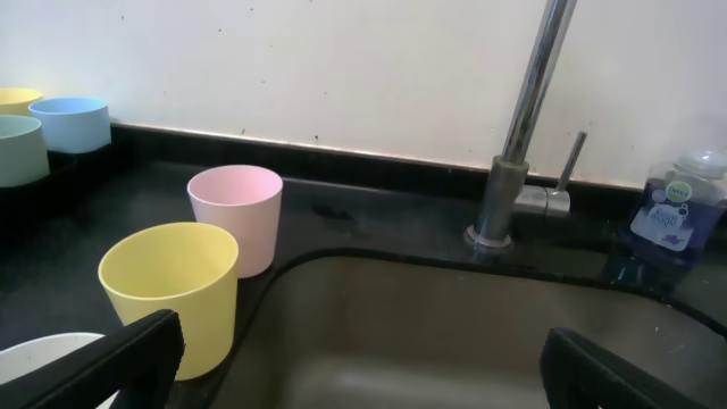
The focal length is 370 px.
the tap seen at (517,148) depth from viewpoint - 376 mm
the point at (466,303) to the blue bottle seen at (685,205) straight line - 256 mm
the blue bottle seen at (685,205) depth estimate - 395 mm
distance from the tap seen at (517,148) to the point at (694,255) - 257 mm
